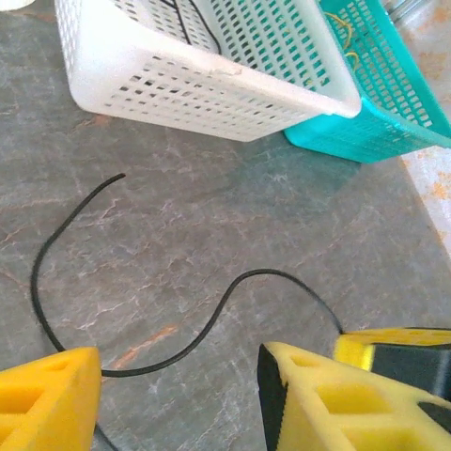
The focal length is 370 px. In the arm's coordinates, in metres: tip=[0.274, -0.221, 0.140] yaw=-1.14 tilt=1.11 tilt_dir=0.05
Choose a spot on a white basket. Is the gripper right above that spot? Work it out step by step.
White basket: at (132, 65)
Going straight down, the gripper lands at: (32, 402)
Offset right in the picture ≈ 0.002 m
Offset up in the picture ≈ 0.173 m
Picture right, in the arm's axes = (cos(yaw), sin(yaw)) = (cos(-1.14), sin(-1.14)) = (0.418, -0.909)
Picture up, in the arm's axes = (-sin(yaw), cos(yaw)) = (0.909, 0.418)
Move = offset right × picture right + offset up × picture up = 0.002 × (0.418, -0.909) + 0.173 × (0.909, 0.418) = (0.158, 0.070) m
Goal = tip + move = (0.274, -0.221) + (0.158, 0.070) = (0.432, -0.151) m
Distance to move = √(0.158² + 0.070²) = 0.173 m
Lined up (within 0.02 m)? 0.173 ≥ 0.02, so no
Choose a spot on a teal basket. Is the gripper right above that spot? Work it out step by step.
Teal basket: at (400, 119)
Going straight down, the gripper lands at: (32, 402)
Offset right in the picture ≈ 0.281 m
Offset up in the picture ≈ 0.259 m
Picture right, in the arm's axes = (cos(yaw), sin(yaw)) = (cos(-1.14), sin(-1.14)) = (0.418, -0.909)
Picture up, in the arm's axes = (-sin(yaw), cos(yaw)) = (0.909, 0.418)
Move = offset right × picture right + offset up × picture up = 0.281 × (0.418, -0.909) + 0.259 × (0.909, 0.418) = (0.353, -0.147) m
Goal = tip + move = (0.274, -0.221) + (0.353, -0.147) = (0.627, -0.368) m
Distance to move = √(0.353² + (-0.147)²) = 0.382 m
Lined up (within 0.02 m)? 0.382 ≥ 0.02, so no
